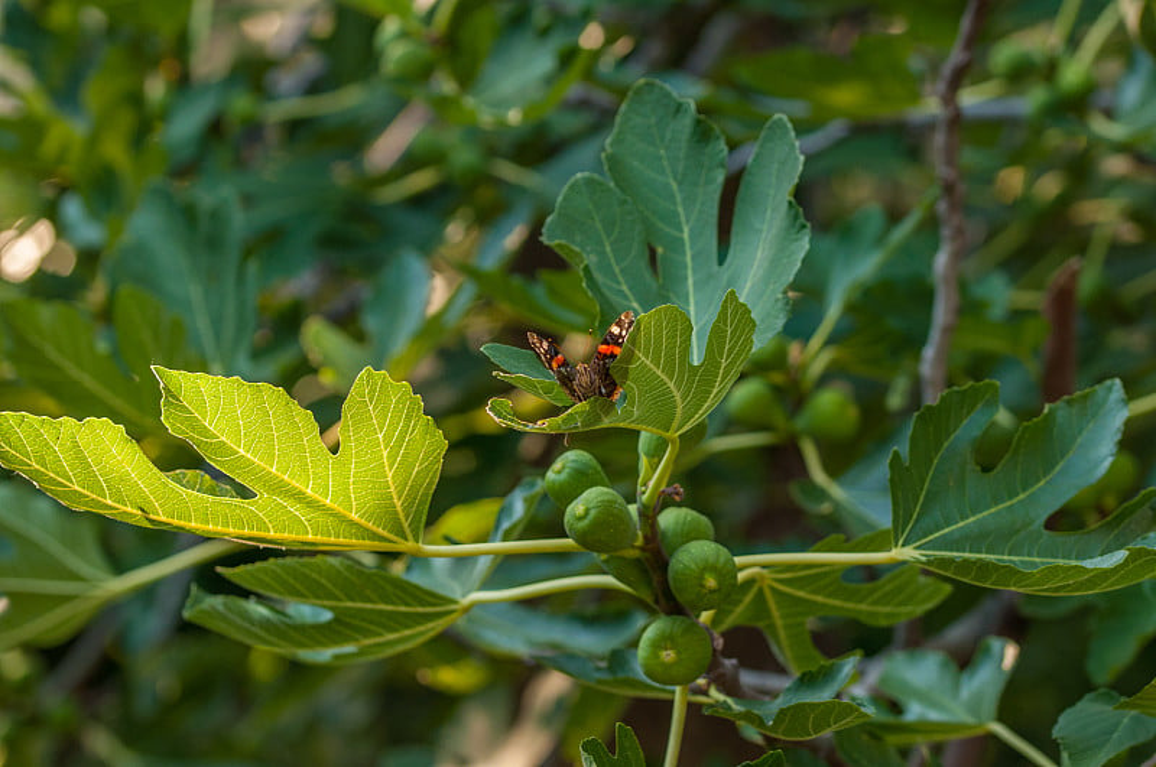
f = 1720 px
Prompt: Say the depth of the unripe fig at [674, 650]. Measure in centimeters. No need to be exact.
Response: Maybe 68 cm.

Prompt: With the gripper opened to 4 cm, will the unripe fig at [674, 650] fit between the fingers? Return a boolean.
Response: true

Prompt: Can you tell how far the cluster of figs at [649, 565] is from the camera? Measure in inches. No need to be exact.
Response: Approximately 28 in.

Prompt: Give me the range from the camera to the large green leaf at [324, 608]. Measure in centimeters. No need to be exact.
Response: Approximately 72 cm.

